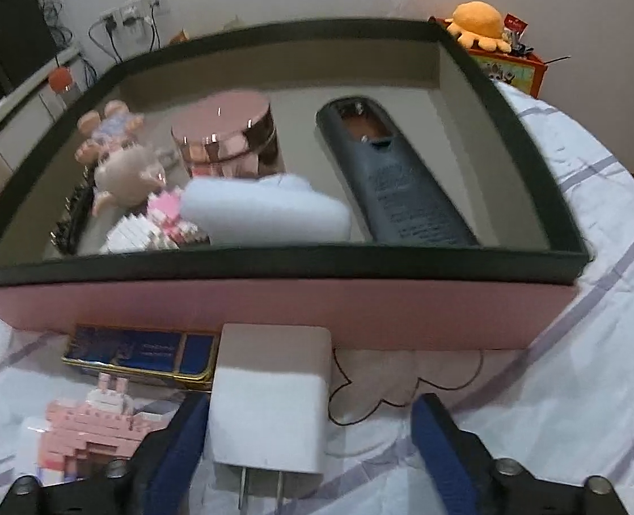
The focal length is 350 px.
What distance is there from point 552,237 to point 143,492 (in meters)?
0.141

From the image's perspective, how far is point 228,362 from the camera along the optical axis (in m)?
0.112

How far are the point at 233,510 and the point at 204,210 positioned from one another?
0.103m

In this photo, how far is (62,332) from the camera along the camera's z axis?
5.69 inches

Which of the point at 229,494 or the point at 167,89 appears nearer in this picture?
the point at 229,494

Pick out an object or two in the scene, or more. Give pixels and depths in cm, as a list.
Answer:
- white plug charger (269, 404): 10.3 cm
- dark handset (396, 176): 16.2 cm
- white block model (141, 238): 13.7 cm

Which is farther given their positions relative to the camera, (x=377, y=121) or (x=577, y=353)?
(x=377, y=121)

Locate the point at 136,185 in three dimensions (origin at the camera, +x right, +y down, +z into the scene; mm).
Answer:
(-98, -43, 173)

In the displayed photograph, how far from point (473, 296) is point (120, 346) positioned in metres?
0.134

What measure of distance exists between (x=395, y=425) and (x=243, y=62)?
27.8cm

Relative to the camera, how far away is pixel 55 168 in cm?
19.4

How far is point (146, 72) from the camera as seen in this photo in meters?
0.257

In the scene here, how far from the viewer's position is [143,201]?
18.0 cm

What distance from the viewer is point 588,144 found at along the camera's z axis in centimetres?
20.5

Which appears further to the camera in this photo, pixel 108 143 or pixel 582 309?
pixel 108 143

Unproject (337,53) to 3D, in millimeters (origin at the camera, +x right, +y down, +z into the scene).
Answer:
(17, -165, 246)

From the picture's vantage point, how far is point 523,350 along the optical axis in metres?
0.121

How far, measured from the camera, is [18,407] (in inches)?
4.73
